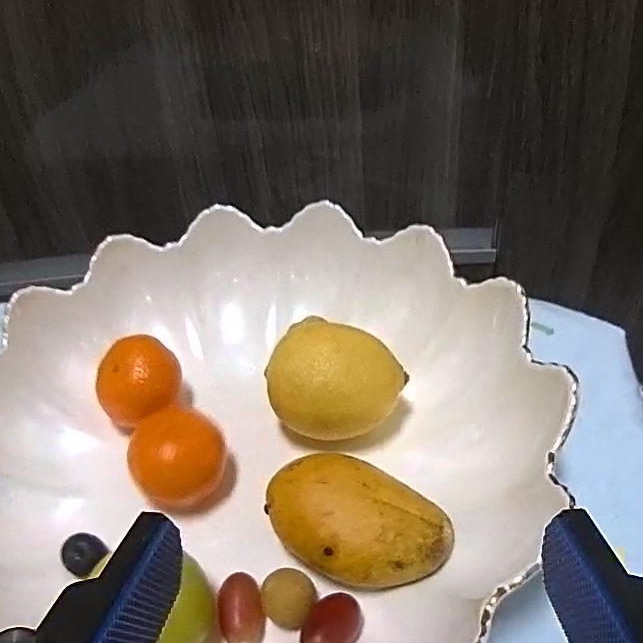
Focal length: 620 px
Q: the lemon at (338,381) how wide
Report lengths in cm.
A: 5.9 centimeters wide.
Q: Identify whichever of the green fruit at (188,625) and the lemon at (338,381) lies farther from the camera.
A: The lemon is further away.
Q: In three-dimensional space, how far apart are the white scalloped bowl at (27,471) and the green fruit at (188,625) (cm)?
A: About 13.2 centimeters.
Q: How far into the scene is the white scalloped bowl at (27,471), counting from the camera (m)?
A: Maybe 0.269 meters.
